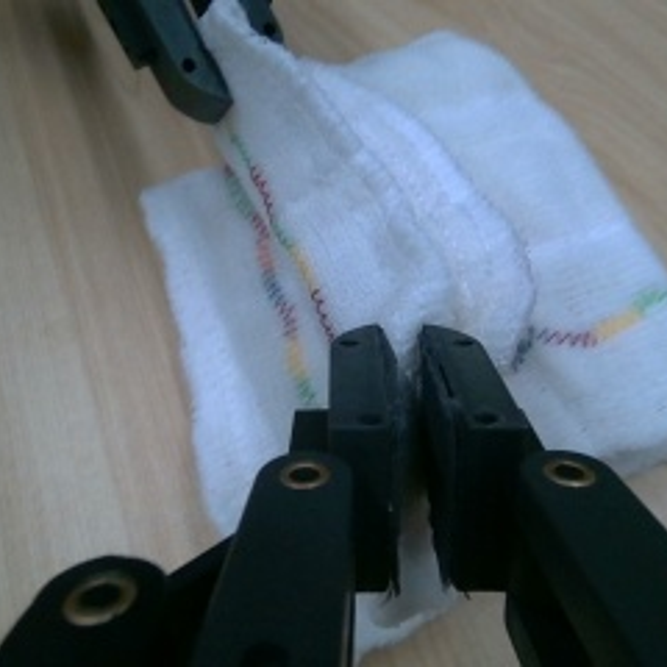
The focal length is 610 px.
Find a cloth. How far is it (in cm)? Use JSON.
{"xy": [407, 207], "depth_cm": 10.2}
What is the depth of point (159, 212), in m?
0.189
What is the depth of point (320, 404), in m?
0.109
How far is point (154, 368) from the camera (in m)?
0.167
